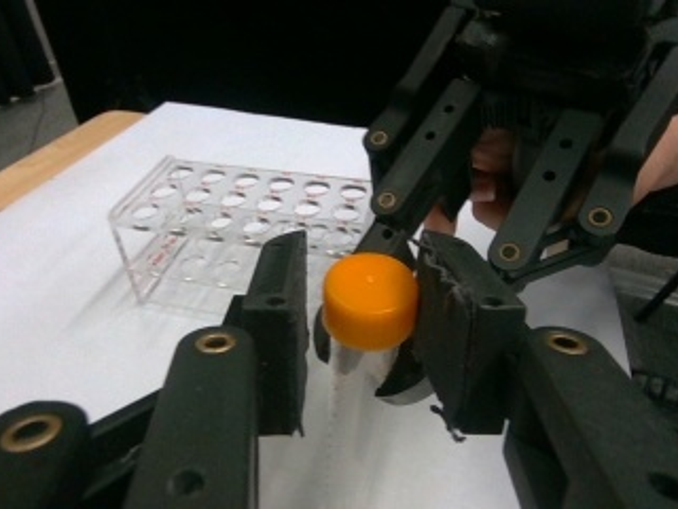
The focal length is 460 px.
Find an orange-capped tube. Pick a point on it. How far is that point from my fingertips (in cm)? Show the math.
Where the fingertips would meet: pixel (359, 285), depth ≈ 11.4 cm
Orange-capped tube: pixel (371, 291), depth ≈ 9.9 cm
Ahead = object depth - fingertip depth = 9.9 - 11.4 = -1.5 cm
Right of the fingertips ≈ 0.2 cm
Down from the fingertips ≈ 0.0 cm
Total distance = sqrt(ahead^2 + right^2 + down^2) = sqrt((-1.5)^2 + 0.2^2 + 0.0^2) = 1.5 cm
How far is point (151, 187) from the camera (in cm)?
28.9
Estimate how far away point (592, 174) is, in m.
0.12
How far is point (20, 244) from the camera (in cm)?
36.7
